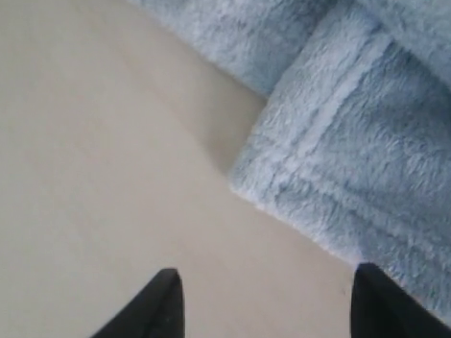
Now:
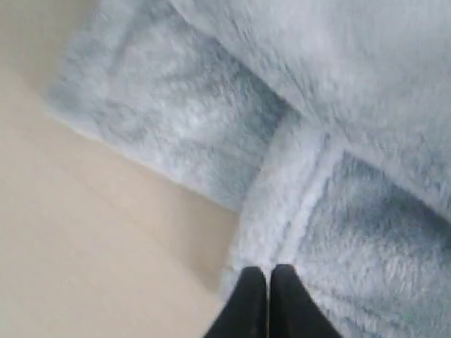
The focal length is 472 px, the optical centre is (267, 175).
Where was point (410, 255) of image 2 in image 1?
[432, 154]
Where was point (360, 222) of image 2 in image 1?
[389, 119]
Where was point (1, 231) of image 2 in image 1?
[24, 79]
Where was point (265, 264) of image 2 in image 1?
[285, 146]
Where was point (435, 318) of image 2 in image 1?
[446, 215]
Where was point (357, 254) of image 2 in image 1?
[380, 149]
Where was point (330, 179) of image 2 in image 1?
[367, 74]
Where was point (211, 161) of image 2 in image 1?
[249, 43]
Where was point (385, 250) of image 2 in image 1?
[409, 146]
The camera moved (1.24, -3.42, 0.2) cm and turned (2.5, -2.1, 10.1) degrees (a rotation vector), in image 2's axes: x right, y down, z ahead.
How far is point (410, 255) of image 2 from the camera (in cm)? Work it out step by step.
Same point in image 1: (432, 154)
Lens distortion: small
Without the rotation = (432, 154) rotated by (-2.5, 2.1, -10.1) degrees = (447, 144)
Disparity in y = 144 - 255 = -111 px
Pixels from centre = 144 - 175 = -31 px
Depth = (focal length * move down - pixels from centre * move ahead) / disparity = (472 * (-3.42) - (-31) * 0.2) / (-111) = (-1614.24 - (-6.2)) / (-111) = -1608.04 / (-111) = 14.5 cm
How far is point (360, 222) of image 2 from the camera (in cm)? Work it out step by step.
Same point in image 1: (389, 119)
Lens distortion: small
Without the rotation = (389, 119) rotated by (-2.5, 2.1, -10.1) degrees = (397, 117)
Disparity in y = 117 - 222 = -105 px
Pixels from centre = 117 - 175 = -58 px
Depth = (focal length * move down - pixels from centre * move ahead) / disparity = (472 * (-3.42) - (-58) * 0.2) / (-105) = (-1614.24 - (-11.6)) / (-105) = -1602.64 / (-105) = 15.3 cm
